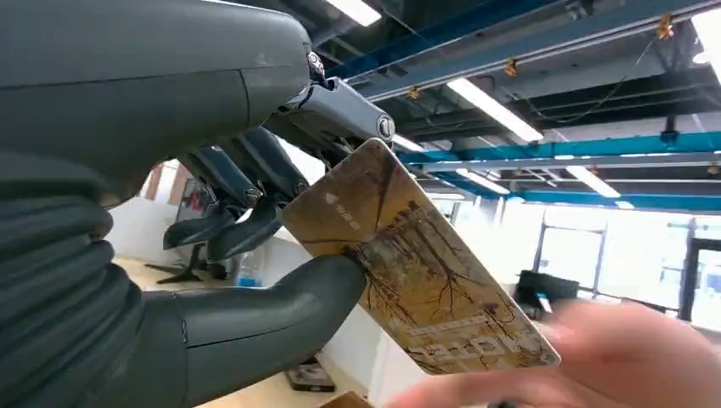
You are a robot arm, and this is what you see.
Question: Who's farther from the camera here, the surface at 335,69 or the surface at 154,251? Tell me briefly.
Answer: The surface at 335,69 sits farther back.

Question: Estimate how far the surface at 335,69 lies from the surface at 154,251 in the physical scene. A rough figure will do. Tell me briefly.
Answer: About 2.9 m.

